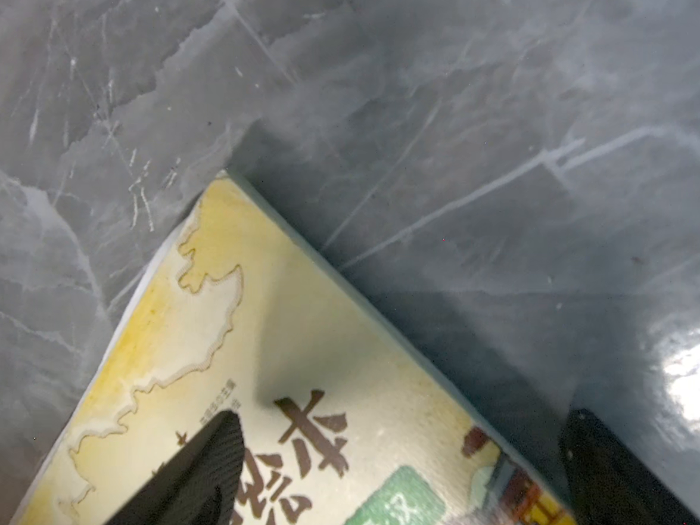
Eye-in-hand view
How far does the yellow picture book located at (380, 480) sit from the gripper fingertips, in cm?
1.7 centimeters
